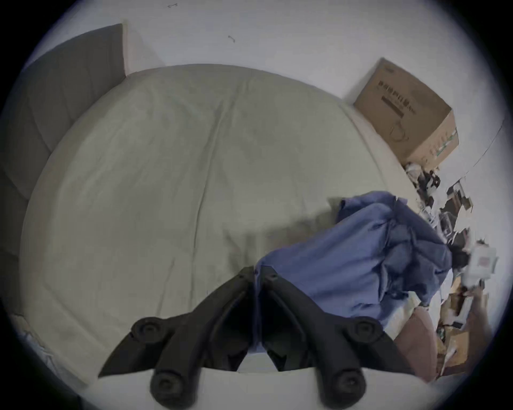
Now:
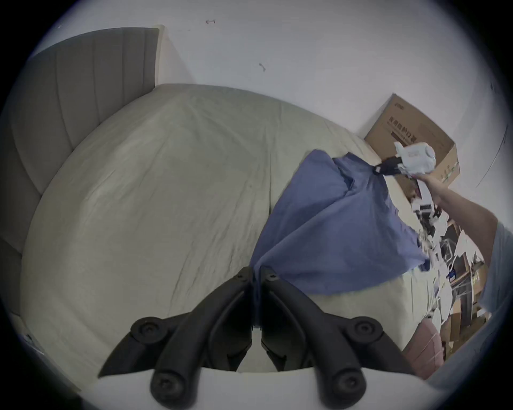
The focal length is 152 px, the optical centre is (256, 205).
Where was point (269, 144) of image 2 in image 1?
[228, 110]
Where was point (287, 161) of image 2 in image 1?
[247, 123]
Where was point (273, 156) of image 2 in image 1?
[230, 120]
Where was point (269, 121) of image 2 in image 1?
[235, 88]
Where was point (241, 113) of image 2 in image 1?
[204, 85]
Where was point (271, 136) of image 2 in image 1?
[232, 102]
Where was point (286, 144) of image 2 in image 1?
[250, 108]
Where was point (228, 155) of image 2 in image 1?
[178, 127]
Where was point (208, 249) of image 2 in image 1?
[143, 224]
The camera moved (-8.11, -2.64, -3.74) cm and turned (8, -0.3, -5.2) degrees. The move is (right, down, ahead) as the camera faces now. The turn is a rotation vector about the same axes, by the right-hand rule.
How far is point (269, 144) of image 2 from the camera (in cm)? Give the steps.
Match in image 1: (228, 110)
Lens distortion: too large to triangulate
Estimated depth: about 38.1 cm
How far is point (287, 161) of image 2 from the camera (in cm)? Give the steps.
Match in image 1: (247, 123)
Lens distortion: too large to triangulate
Estimated depth: about 35.9 cm
